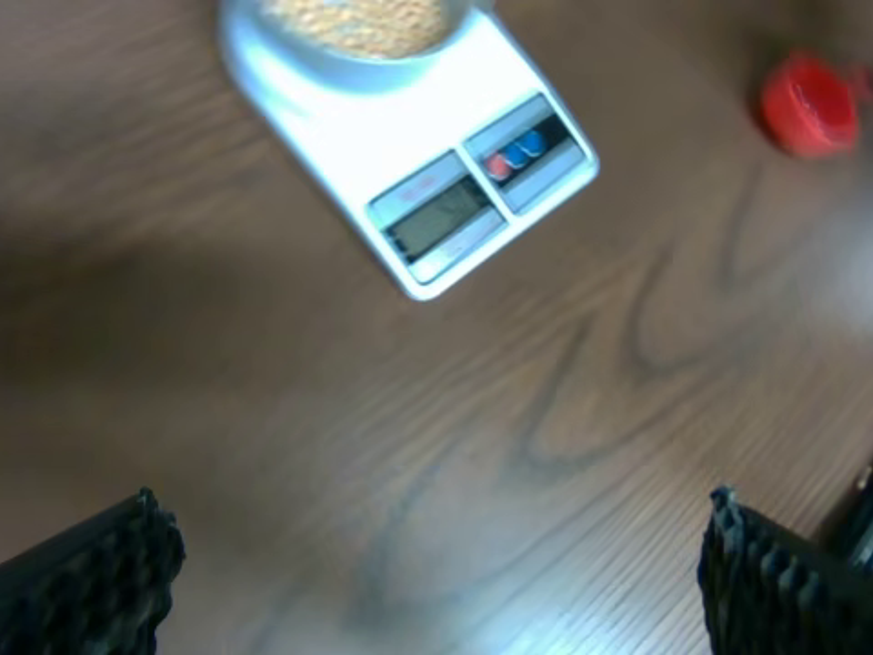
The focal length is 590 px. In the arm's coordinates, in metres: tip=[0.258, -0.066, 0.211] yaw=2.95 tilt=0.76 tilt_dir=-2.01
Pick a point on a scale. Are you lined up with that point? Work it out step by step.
Scale: at (450, 153)
Where the gripper would land if lowered straight down: (343, 507)
Gap right in the picture ≈ 0.047 m
Gap up in the picture ≈ 0.197 m
Picture right, in the arm's axes = (cos(yaw), sin(yaw)) = (cos(2.95), sin(2.95)) = (-0.982, 0.190)
Picture up, in the arm's axes = (-sin(yaw), cos(yaw)) = (-0.190, -0.982)
Move = gap right * picture right + gap up * picture up = 0.047 * (-0.982, 0.190) + 0.197 * (-0.190, -0.982) = (-0.084, -0.185) m
Target = tip + move = (0.258, -0.066) + (-0.084, -0.185) = (0.174, -0.251) m
Distance to move = sqrt((-0.084)^2 + (-0.185)^2) = 0.203 m
Lined up (within 0.02 m)? 0.203 >= 0.02, so no
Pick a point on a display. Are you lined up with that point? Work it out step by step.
Display: at (459, 202)
Where the gripper would land if lowered straight down: (343, 507)
Gap right in the picture ≈ 0.055 m
Gap up in the picture ≈ 0.169 m
Picture right, in the arm's axes = (cos(yaw), sin(yaw)) = (cos(2.95), sin(2.95)) = (-0.982, 0.190)
Picture up, in the arm's axes = (-sin(yaw), cos(yaw)) = (-0.190, -0.982)
Move = gap right * picture right + gap up * picture up = 0.055 * (-0.982, 0.190) + 0.169 * (-0.190, -0.982) = (-0.086, -0.156) m
Target = tip + move = (0.258, -0.066) + (-0.086, -0.156) = (0.172, -0.222) m
Distance to move = sqrt((-0.086)^2 + (-0.156)^2) = 0.178 m
Lined up (within 0.02 m)? 0.178 >= 0.02, so no
